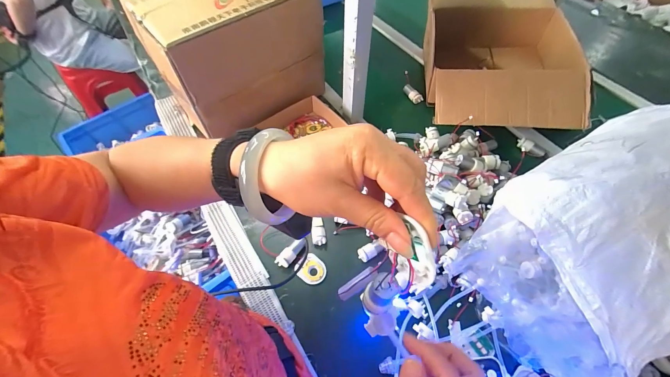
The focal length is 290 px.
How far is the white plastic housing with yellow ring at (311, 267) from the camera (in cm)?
56.7
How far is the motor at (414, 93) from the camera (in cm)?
83.1
